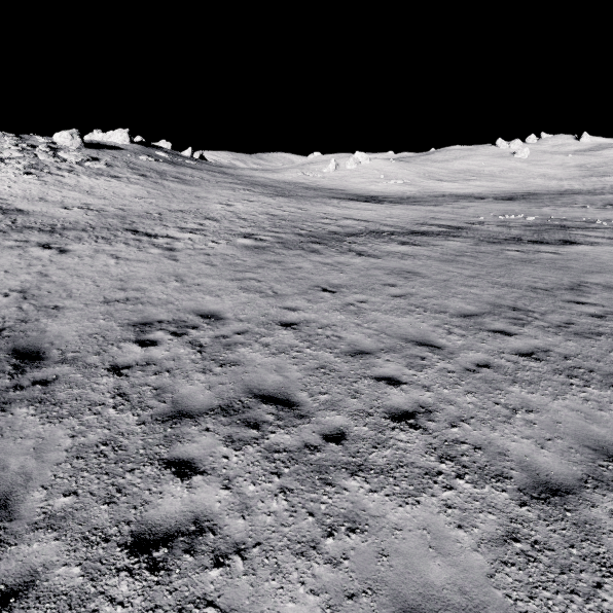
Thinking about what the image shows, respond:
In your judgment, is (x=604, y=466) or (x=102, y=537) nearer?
(x=102, y=537)

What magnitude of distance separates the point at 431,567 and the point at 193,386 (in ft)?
15.8

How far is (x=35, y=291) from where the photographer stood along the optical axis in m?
10.9

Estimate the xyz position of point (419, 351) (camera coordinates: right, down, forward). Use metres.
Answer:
(2.69, 1.07, 7.84)

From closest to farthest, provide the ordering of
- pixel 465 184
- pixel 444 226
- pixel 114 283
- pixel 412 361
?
1. pixel 412 361
2. pixel 114 283
3. pixel 444 226
4. pixel 465 184

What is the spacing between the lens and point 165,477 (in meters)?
4.62

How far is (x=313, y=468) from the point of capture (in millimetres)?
4813

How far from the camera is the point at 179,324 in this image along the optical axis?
892 cm

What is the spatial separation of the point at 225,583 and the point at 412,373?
4954mm

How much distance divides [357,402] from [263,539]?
2853mm

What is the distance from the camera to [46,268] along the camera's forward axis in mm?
12888

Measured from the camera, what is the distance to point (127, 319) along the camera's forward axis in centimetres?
915

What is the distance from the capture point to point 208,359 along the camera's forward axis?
739 cm

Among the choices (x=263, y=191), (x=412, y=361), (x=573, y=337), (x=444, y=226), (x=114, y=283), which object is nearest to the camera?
(x=412, y=361)

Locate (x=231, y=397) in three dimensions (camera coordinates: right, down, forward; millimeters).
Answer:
(-1411, 1730, 6222)

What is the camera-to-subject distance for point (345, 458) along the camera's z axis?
4986 millimetres

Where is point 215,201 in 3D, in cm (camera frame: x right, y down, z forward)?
(-810, -938, 2942)

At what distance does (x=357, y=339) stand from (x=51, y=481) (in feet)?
20.7

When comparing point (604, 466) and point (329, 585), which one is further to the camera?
point (604, 466)

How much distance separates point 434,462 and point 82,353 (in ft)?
25.0

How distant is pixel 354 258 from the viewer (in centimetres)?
1505

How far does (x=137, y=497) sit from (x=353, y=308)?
23.8 ft

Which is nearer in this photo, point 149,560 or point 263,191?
point 149,560
